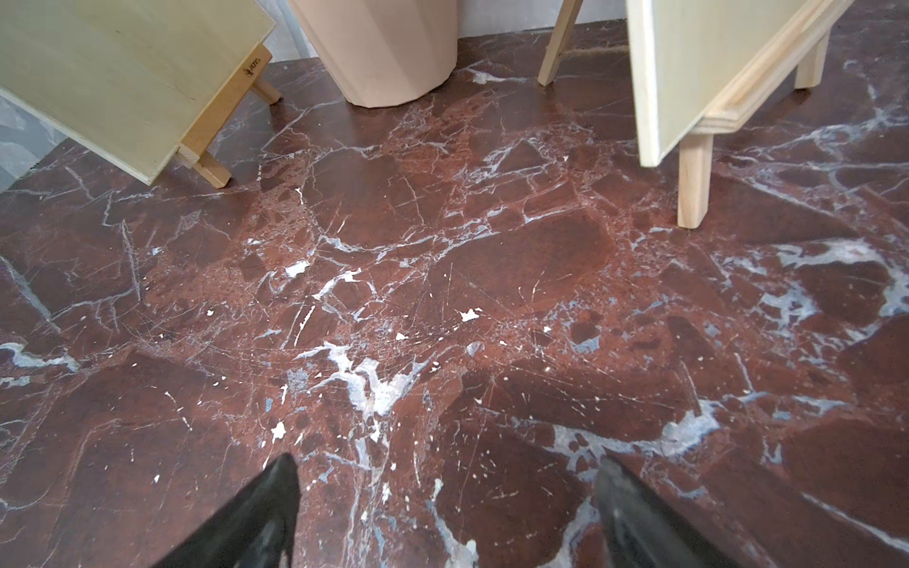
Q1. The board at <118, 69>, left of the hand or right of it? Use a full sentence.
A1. To bring the tool in line with the board at <118, 69>, nudge it left.

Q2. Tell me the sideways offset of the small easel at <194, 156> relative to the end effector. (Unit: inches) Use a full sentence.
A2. Measured sideways from the fingers, the position of the small easel at <194, 156> is 10.0 inches to the left.

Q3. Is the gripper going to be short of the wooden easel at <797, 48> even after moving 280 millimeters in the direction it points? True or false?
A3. False

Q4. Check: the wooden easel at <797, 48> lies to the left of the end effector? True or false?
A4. False

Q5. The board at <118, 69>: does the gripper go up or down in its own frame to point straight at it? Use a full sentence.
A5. To aim directly at the board at <118, 69>, the end effector must shift, in its own frame, up.

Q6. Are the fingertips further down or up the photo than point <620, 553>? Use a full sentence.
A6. In the photo, the fingertips appear further up.

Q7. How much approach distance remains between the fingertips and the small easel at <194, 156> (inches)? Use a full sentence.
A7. Moving straight along its axis, the tool tip reaches the level of the small easel at <194, 156> after 10.8 inches.

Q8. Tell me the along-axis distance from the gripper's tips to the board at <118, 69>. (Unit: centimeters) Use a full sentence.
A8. Depth-wise, along the approach, the board at <118, 69> lies in front of the fingers by 27.9 centimeters.

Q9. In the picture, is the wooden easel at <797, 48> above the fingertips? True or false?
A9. True.

